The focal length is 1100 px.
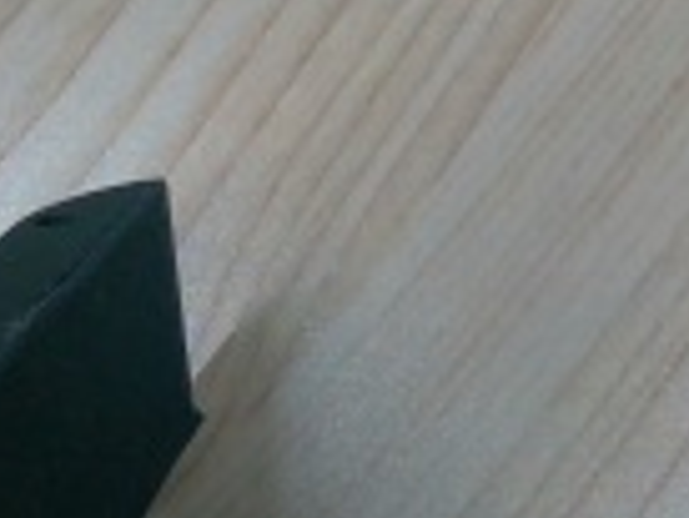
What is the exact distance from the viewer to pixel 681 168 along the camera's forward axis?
0.109 m

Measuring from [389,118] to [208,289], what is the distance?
0.085 ft

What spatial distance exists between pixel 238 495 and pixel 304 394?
0.011 meters

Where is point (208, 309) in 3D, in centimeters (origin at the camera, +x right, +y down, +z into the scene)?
(-1.3, 0.5, 11.0)

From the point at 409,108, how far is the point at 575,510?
46 mm

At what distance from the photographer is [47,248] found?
82 millimetres

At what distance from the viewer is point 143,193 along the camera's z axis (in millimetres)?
90

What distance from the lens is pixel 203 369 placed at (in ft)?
0.354

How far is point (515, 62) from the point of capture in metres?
0.118

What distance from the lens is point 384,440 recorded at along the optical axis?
4.02 inches

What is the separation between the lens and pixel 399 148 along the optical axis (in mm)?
115

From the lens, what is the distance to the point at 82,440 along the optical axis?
3.08 inches

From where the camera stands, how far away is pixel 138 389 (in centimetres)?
8.6

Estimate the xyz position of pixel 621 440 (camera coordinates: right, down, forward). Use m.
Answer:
(0.026, 0.017, 0.098)

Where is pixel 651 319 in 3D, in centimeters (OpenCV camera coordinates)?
(3.0, 0.6, 10.3)

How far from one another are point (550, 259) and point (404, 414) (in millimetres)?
21

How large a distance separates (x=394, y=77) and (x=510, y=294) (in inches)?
1.11
